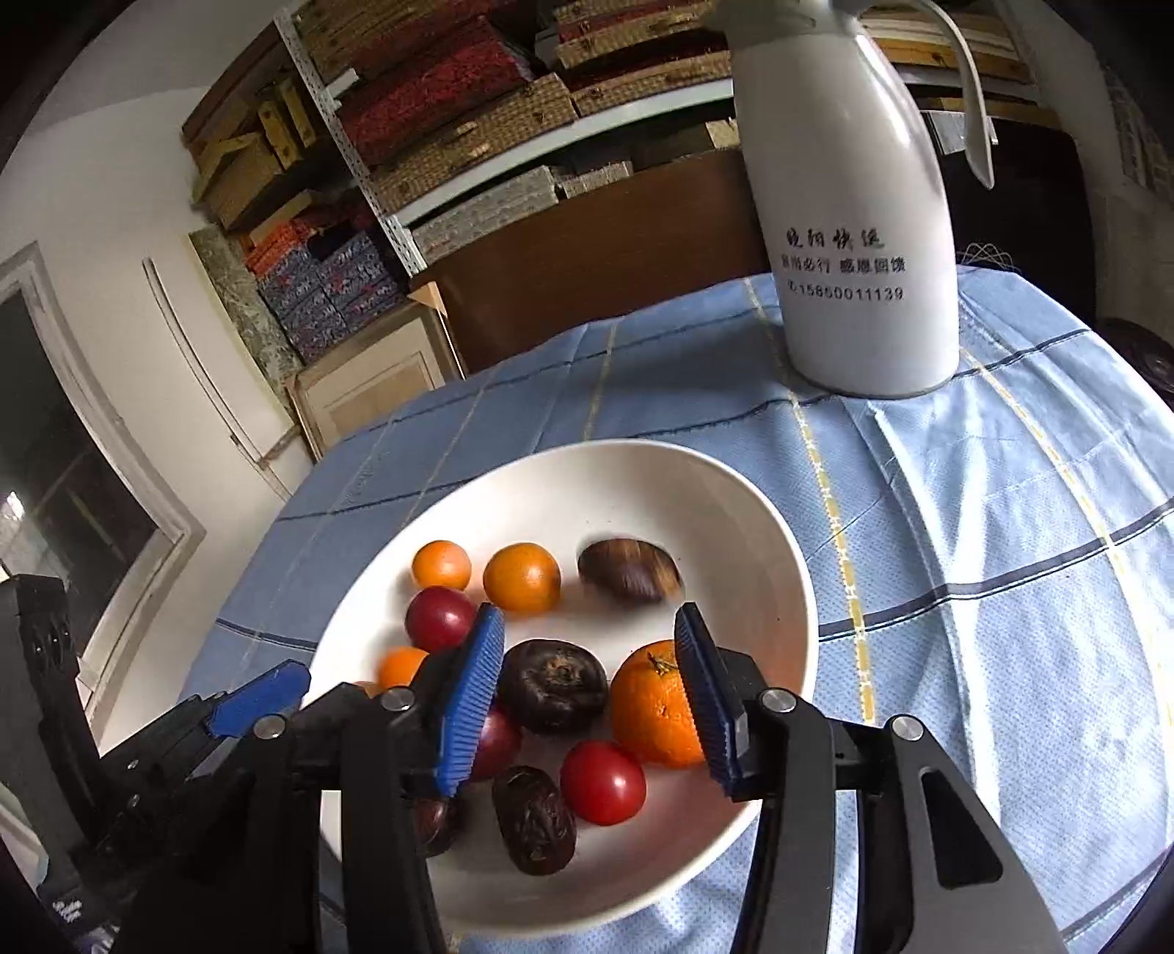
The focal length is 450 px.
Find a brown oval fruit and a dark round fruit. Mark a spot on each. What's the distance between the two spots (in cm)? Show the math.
Brown oval fruit: pixel (628, 569), depth ≈ 18.4 cm
Dark round fruit: pixel (555, 686), depth ≈ 15.5 cm
Difference across the image ≈ 4.9 cm
Depth difference = 18.4 - 15.5 = 2.9 cm
Distance = √(difference across the image² + depth difference²) = √(4.9² + 2.9²) = 5.7 cm
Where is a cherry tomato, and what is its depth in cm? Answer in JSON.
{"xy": [602, 781], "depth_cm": 12.5}
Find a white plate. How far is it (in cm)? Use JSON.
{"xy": [742, 514], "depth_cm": 19.1}
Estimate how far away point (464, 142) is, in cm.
77.7
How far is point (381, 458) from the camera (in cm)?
49.6
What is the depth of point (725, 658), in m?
0.091
